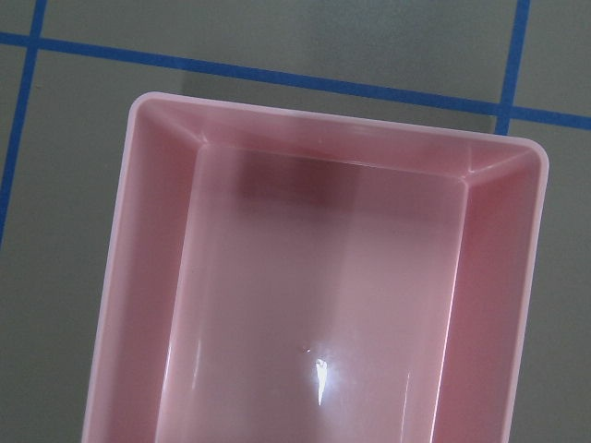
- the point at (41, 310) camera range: 37 centimetres
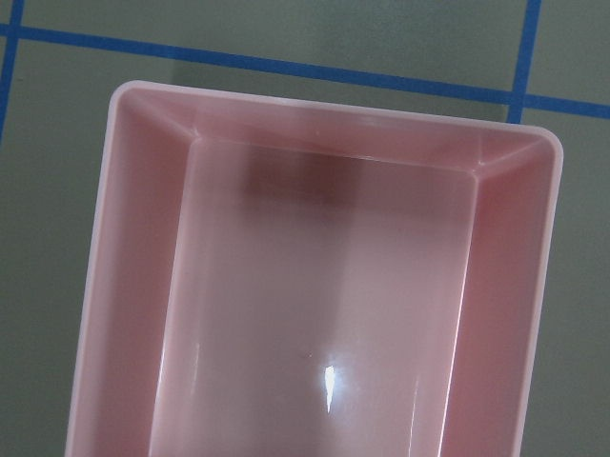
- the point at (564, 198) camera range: 32 centimetres
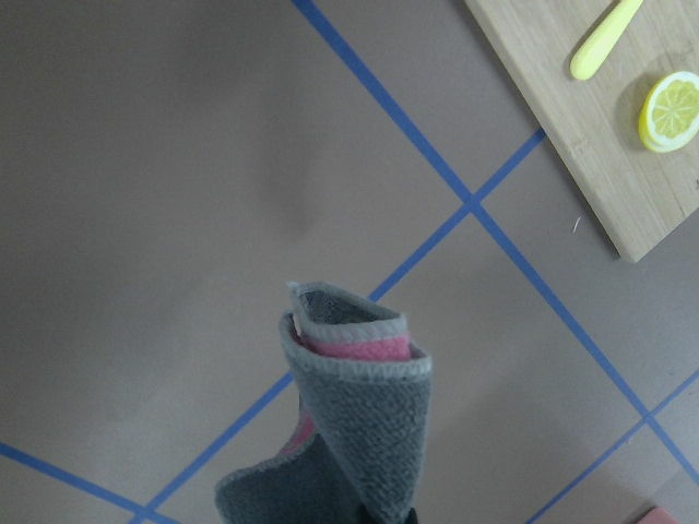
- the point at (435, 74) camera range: 37 centimetres
